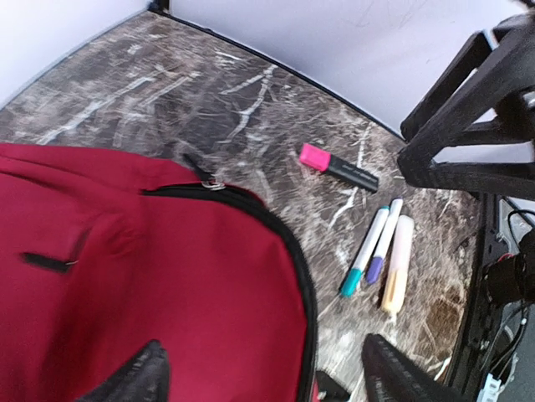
If one arm comes in from the left edge of the photo and another from the right, which arm is nearer to the backpack near (155,284), right or left?
Left

Reading the photo left to right like a line of English text, do you come to the backpack near (155,284) after or before the photo's centre?
Before

